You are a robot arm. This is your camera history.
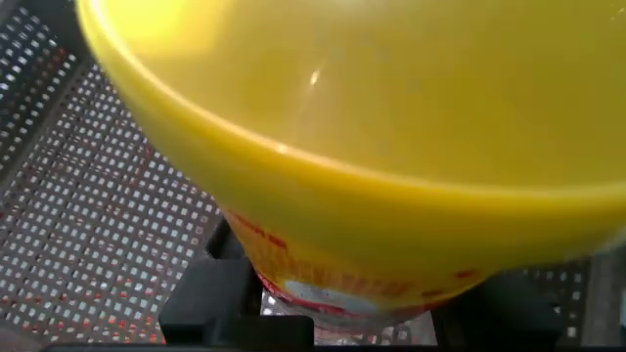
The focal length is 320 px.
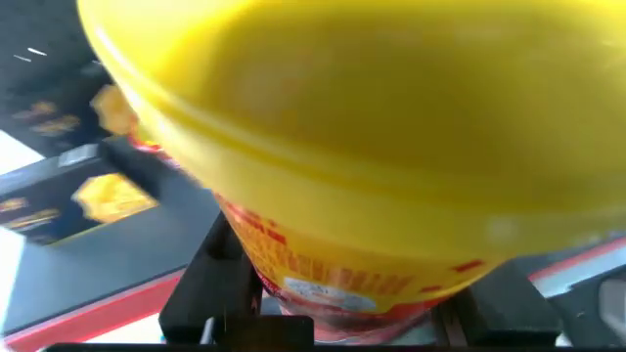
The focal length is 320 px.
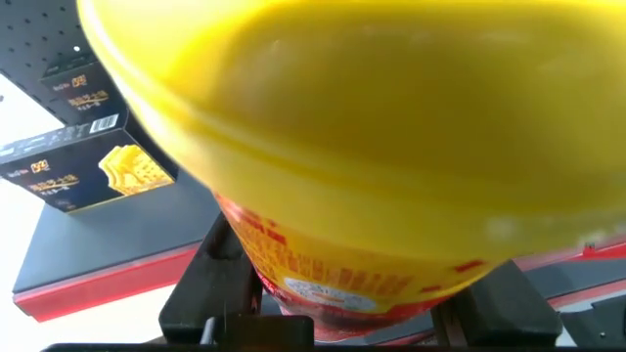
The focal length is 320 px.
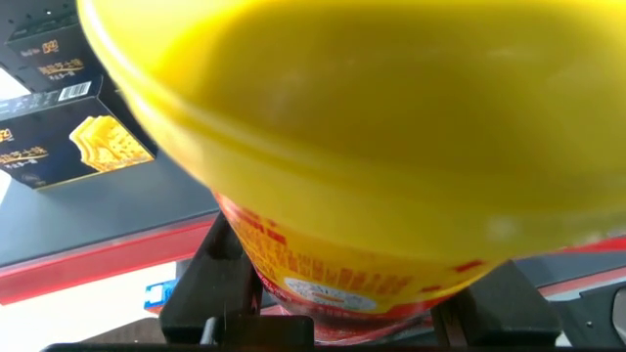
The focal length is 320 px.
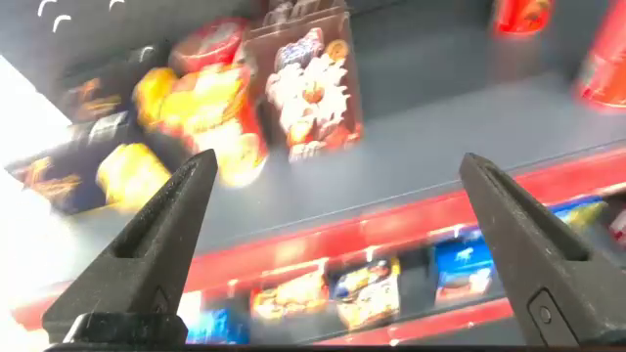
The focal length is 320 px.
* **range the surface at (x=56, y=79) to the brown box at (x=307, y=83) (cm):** 37.5
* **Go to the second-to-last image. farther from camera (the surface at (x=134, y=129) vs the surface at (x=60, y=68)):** surface at (x=60, y=68)
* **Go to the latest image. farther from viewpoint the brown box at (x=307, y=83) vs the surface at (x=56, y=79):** surface at (x=56, y=79)
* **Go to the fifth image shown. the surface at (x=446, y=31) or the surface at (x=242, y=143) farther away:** surface at (x=446, y=31)
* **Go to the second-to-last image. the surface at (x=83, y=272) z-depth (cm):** 33.5
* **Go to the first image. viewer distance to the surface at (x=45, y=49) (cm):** 30.8
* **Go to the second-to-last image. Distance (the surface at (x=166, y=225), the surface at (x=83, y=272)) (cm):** 10.6
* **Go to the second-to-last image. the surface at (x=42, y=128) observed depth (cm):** 30.8
